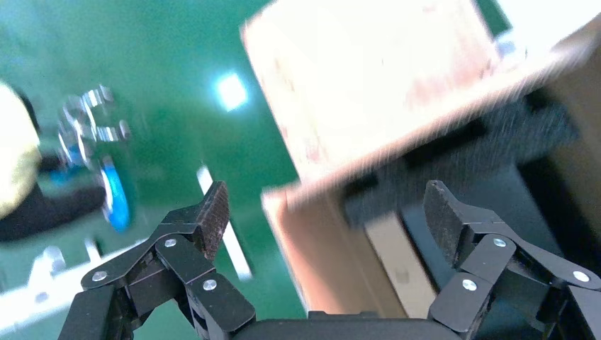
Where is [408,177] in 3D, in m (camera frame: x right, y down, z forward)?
(0.130, 0.004, 0.373)

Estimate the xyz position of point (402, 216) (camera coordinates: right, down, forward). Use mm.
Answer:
(162, 69, 496)

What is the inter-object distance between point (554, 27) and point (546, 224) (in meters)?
0.252

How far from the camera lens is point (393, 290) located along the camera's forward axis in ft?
1.609

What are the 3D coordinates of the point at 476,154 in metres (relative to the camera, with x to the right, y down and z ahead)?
(0.193, -0.022, 0.337)

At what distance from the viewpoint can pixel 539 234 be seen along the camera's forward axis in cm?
42.4

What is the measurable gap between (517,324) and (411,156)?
272 mm

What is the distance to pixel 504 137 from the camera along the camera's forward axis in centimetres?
32.7

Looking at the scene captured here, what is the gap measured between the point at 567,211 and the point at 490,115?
193mm

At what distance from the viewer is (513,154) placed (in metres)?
0.326

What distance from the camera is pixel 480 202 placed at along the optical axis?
1.481 feet

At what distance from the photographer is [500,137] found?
328 mm

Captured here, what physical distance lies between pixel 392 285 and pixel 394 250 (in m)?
0.057

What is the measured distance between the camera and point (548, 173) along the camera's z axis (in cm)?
40.7

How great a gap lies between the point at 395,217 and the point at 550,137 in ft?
0.767

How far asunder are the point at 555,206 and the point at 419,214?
17.3 centimetres

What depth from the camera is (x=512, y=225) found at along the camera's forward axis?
438 millimetres

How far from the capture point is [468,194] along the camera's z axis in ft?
1.501
